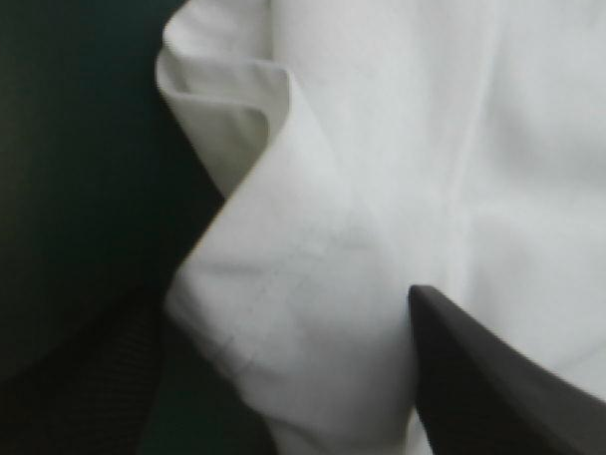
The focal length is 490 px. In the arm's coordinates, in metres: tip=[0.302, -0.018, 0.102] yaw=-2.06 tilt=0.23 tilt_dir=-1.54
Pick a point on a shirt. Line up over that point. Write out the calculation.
Shirt: pixel (297, 274)
Spot straight below the gripper: (289, 320)
Error right in the image ≈ -0.002 m
Error up in the image ≈ 0.021 m
Image right, in the arm's axes = (cos(yaw), sin(yaw)) = (cos(-2.06), sin(-2.06)) = (-0.470, -0.883)
Image up, in the arm's axes = (-sin(yaw), cos(yaw)) = (0.883, -0.470)
Move = error right × image right + error up × image up = -0.002 × (-0.470, -0.883) + 0.021 × (0.883, -0.470) = (0.019, -0.008) m
New position = tip + move = (0.302, -0.018) + (0.019, -0.008) = (0.321, -0.026) m
Length of the move = √(0.019² + (-0.008)²) = 0.021 m
Lined up before moving (within 0.02 m)? 0.021 ≥ 0.02, so no
